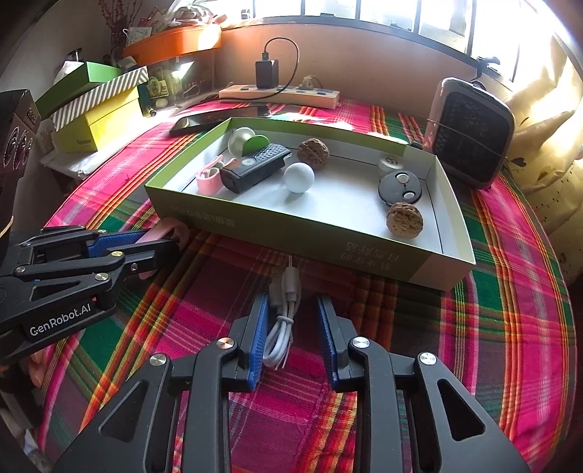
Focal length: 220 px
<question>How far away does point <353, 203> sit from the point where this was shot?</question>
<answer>18.5 centimeters</answer>
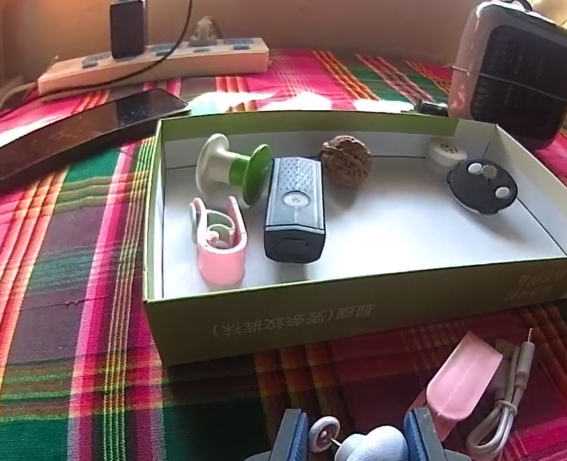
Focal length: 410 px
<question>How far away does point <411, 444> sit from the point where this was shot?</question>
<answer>9.3 centimeters</answer>
